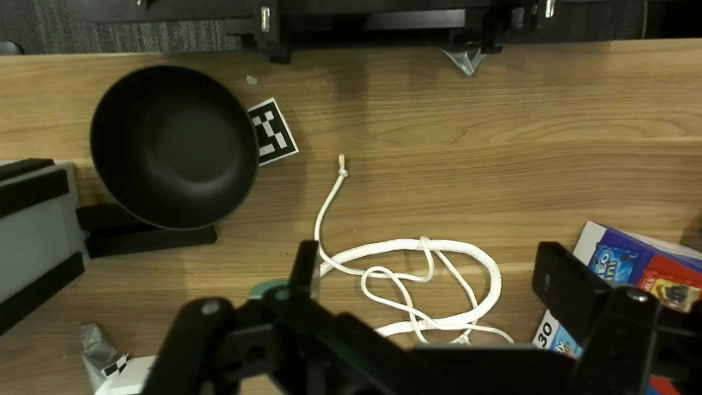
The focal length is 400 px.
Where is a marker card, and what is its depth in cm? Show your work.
Position in the image: (274, 131)
Endpoints: (258, 104), (280, 159)
Size in the image = sqrt((280 - 258)^2 + (159 - 104)^2) = 59 px
Actual size ≈ 6.6 cm
Depth = focal length * actual size / size in the image = 400 * 6.6 / 59 = 44.7 cm
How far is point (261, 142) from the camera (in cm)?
46.8
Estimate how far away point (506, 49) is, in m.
0.473
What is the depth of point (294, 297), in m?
0.114
